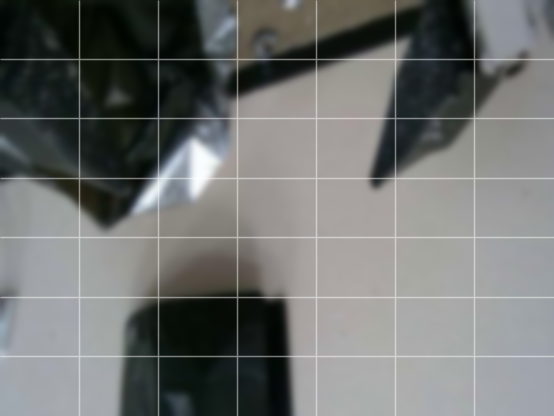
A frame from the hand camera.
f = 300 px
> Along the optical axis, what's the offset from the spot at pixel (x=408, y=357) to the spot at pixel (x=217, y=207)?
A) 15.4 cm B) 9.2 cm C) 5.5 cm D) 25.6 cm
A
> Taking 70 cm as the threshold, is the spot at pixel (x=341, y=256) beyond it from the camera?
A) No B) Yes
A
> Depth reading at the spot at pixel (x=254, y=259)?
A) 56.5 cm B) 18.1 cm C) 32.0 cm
A
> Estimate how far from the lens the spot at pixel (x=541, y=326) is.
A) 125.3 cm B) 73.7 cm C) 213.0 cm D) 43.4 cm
D
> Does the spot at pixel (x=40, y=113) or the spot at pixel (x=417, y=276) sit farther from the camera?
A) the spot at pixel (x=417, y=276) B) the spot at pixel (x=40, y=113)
A
